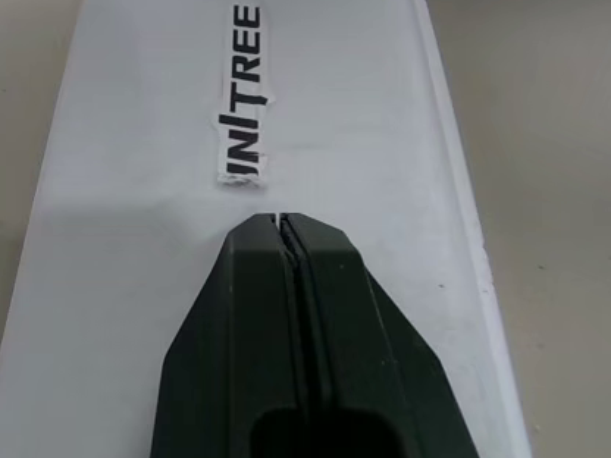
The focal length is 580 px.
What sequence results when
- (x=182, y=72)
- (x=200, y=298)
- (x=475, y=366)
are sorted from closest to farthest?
(x=200, y=298) → (x=475, y=366) → (x=182, y=72)

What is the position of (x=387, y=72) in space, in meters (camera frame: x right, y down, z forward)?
(0.016, -0.031, 0.117)

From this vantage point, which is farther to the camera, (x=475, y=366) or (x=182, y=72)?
(x=182, y=72)

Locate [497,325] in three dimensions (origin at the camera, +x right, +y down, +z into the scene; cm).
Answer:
(3.0, 1.5, 9.8)

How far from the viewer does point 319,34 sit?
121 millimetres

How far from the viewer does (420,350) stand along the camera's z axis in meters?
0.066

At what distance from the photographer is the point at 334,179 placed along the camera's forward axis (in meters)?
0.105

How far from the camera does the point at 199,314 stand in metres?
0.067

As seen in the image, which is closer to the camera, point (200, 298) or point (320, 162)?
point (200, 298)

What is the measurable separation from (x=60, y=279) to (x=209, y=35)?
0.059m

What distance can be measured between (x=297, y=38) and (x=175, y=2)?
3.0 cm

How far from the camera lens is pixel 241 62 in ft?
0.385

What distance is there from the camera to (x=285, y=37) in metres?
0.120

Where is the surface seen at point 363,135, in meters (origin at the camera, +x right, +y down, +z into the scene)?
(0.011, -0.018, 0.110)

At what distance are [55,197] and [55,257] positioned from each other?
0.50 inches

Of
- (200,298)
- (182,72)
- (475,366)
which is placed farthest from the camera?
(182,72)

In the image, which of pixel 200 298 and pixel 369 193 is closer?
pixel 200 298

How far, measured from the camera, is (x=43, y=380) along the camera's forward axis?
0.091 metres

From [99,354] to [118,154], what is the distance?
0.127 ft

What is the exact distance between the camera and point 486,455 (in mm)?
87

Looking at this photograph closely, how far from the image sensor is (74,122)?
114 mm

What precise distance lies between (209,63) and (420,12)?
4.8 centimetres

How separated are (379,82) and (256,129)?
1.04 inches
